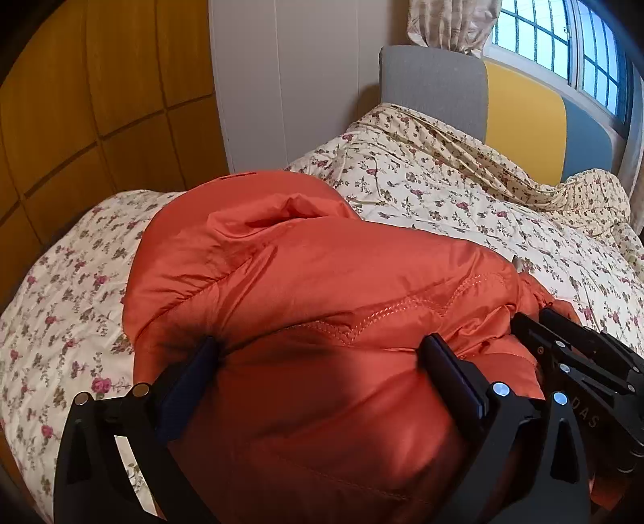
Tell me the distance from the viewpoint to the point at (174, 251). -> 101 millimeters.
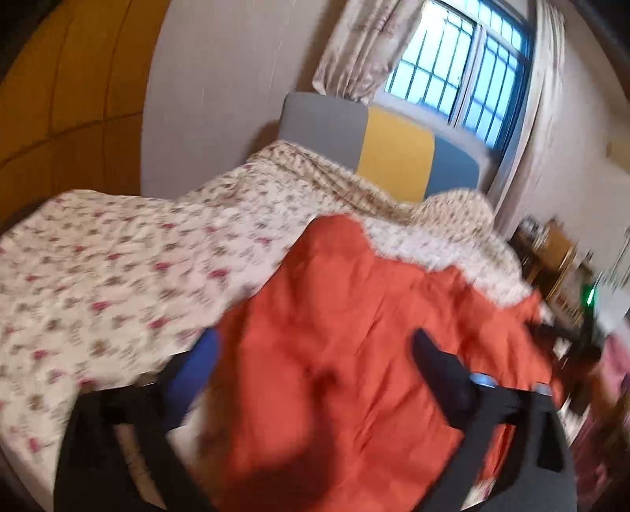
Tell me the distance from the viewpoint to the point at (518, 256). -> 1433 millimeters.
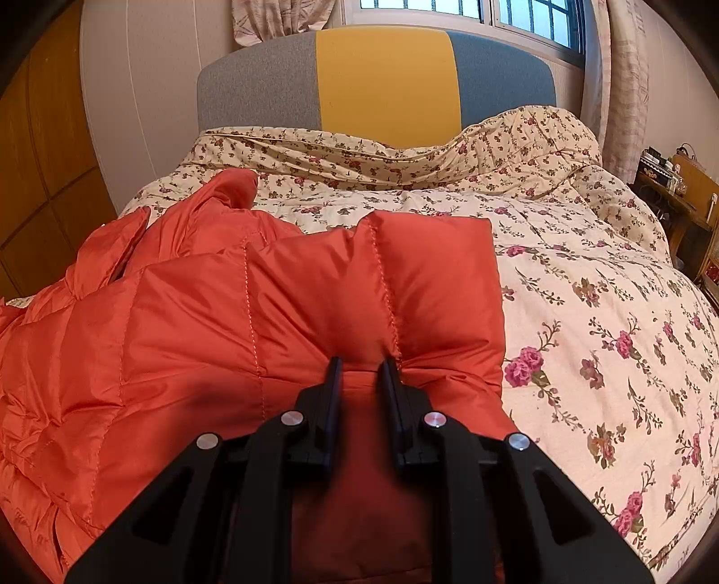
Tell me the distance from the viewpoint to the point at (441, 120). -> 606 millimeters.
